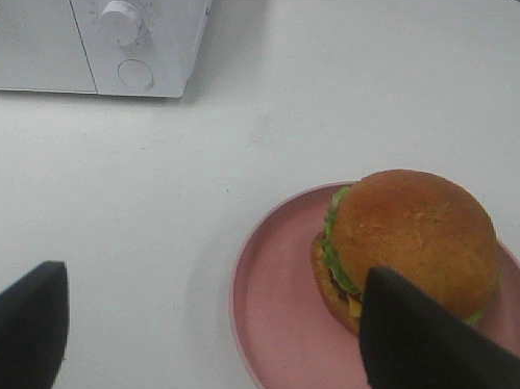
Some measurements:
Q1. How far forward is the burger, measured from the fingertips along where the gripper points in centimetres?
A1. 16.4 cm

Q2. Looking at the image, is the burger situated on the gripper's left or right?
A2. right

Q3. how far ahead of the gripper tips is the round pink plate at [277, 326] along its axis
(in centimetres)
A3. 20.4 cm

Q4. Need to align with the round pink plate: what's my horizontal and vertical correction in centimetres?
A4. 4.5 cm right, then 16.6 cm down

